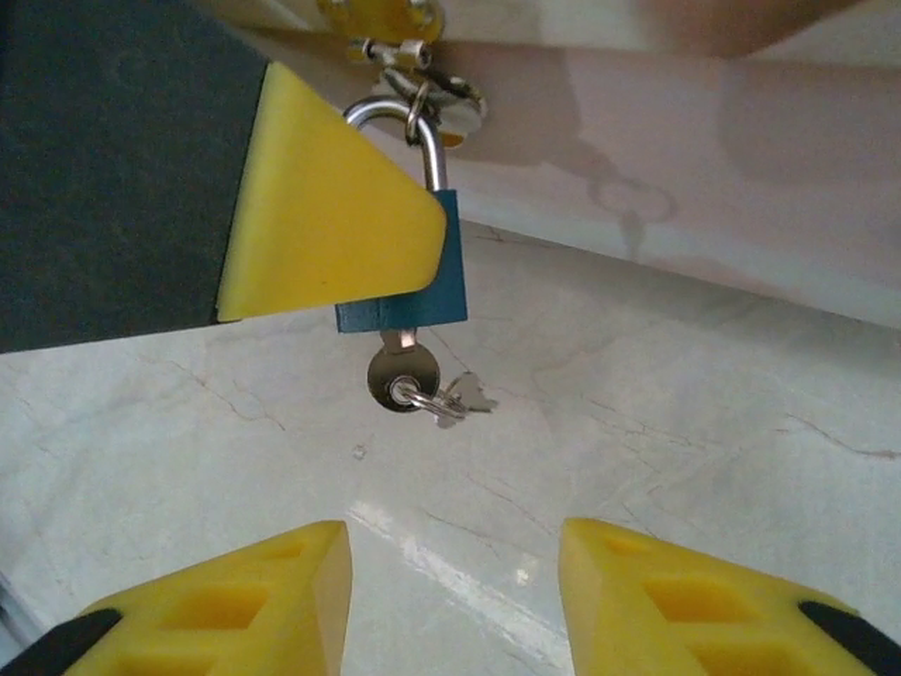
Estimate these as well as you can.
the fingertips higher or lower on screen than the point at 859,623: higher
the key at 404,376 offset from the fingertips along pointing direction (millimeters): 23
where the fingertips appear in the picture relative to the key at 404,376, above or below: below
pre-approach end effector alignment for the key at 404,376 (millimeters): left 9 / up 20
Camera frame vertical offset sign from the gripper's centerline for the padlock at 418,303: up
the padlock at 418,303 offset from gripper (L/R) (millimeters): left 6
